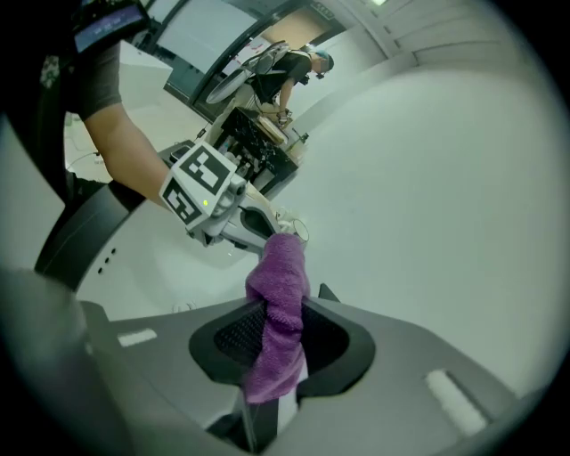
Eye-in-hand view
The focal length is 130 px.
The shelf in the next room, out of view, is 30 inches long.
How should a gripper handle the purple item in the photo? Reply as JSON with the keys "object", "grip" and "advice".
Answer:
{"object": "purple cloth", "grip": "pinch a fold between the fingers", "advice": "It is soft and flexible, so hold it firmly and keep loose ends from snagging."}
closest to cam between point (354, 142) and point (269, 191)? Answer in a sentence.
Answer:
In the depth comparison of point (354, 142) and point (269, 191), the closer one is point (354, 142).
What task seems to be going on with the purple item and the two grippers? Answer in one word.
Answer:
Handover
What's the straight distance from point (354, 142) over to point (209, 284)? Answer in a sentence.
Answer:
Point (209, 284) lies at a distance from point (354, 142) of about 824 millimeters.
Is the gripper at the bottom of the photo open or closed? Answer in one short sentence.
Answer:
The gripper is closed around the purple item.
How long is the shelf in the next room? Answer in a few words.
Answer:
30 inches long
